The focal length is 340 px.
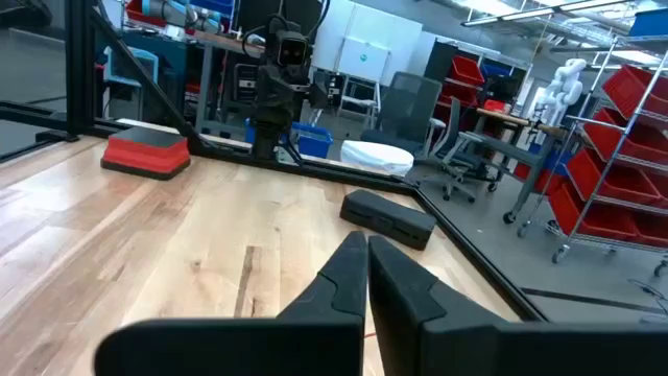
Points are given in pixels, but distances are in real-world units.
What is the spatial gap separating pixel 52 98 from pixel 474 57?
4.903 meters

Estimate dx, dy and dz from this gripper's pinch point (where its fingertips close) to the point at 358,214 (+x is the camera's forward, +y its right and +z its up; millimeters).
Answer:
(476, 29, -24)

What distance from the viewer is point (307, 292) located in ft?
0.220

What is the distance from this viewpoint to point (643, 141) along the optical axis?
2.540m

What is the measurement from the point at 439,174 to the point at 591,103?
1.599 meters

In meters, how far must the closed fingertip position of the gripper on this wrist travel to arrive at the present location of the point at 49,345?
0.282

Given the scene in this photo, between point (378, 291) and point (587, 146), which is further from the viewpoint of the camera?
point (587, 146)

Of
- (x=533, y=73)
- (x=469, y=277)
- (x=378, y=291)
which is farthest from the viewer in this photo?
(x=533, y=73)

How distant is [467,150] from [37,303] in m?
3.966

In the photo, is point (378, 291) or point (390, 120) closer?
point (378, 291)

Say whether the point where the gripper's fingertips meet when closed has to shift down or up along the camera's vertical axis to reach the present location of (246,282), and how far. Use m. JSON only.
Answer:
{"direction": "down", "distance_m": 0.084}

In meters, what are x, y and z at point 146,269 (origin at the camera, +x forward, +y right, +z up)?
(0.353, -0.199, -0.084)

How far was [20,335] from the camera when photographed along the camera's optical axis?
0.828 ft

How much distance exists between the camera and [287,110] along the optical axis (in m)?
0.705

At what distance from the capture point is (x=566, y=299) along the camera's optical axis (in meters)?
2.200

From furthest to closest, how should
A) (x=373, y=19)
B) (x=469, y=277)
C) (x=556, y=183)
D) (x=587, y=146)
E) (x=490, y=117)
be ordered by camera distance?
1. (x=373, y=19)
2. (x=490, y=117)
3. (x=556, y=183)
4. (x=587, y=146)
5. (x=469, y=277)

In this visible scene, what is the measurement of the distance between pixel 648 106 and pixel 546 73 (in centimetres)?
296.9

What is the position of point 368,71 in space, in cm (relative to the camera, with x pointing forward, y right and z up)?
(452.1, 44.4, 158.4)

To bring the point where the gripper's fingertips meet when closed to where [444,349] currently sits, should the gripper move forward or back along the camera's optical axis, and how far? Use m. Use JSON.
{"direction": "back", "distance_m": 0.058}

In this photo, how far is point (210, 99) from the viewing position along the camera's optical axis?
7.898 feet

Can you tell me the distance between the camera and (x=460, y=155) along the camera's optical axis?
369.3 cm

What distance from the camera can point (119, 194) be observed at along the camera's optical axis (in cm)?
48.1

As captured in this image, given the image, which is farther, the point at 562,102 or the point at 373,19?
the point at 373,19

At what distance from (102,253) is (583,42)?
600.2cm

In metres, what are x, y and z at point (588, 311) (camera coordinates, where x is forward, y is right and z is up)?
(2.107, 1.589, -0.766)

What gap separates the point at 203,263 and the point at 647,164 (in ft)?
11.006

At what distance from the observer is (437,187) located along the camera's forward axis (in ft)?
12.795
